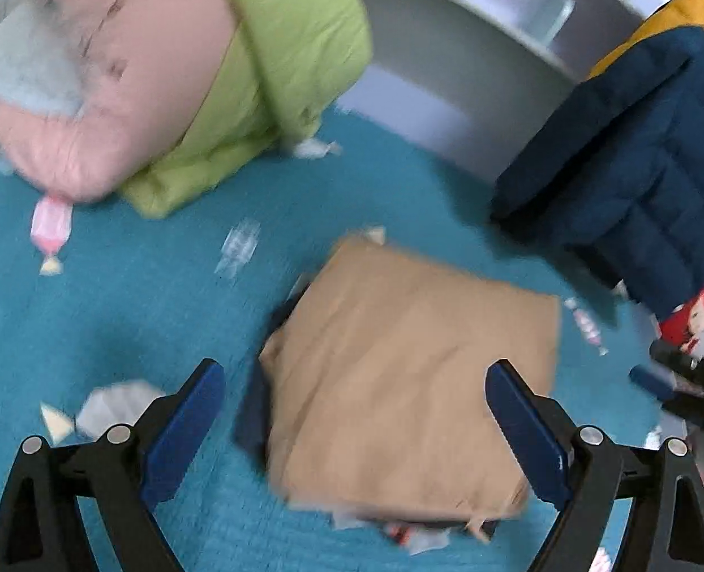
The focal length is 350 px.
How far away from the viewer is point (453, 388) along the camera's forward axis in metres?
0.311

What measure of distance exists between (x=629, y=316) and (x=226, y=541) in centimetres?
111.5

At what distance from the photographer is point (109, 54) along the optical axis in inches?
9.49

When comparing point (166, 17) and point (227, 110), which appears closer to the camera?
point (166, 17)

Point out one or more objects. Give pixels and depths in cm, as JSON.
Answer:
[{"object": "tan garment", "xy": [413, 332], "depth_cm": 32.0}, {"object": "pink pillow", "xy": [119, 44], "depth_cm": 23.8}, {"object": "green quilt", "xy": [288, 16], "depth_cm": 33.1}, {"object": "teal bedspread", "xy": [73, 344], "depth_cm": 28.3}]

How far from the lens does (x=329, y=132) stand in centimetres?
70.6

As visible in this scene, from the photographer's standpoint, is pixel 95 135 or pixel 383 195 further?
pixel 383 195

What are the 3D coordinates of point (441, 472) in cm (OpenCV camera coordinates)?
(8.2, 17.5, 28.3)

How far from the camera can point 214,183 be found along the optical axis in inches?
18.56

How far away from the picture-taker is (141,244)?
38.6 cm

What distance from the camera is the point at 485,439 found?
30.4 cm

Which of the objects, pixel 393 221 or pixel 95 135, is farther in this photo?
pixel 393 221

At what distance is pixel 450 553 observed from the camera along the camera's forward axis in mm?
307

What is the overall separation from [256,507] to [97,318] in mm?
262

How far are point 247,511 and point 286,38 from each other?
53.1 centimetres

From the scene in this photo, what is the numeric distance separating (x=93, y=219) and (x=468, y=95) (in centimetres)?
82.0

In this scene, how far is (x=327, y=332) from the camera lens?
1.028 feet

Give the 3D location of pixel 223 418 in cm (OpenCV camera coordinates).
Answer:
(-13.1, 13.7, 32.0)
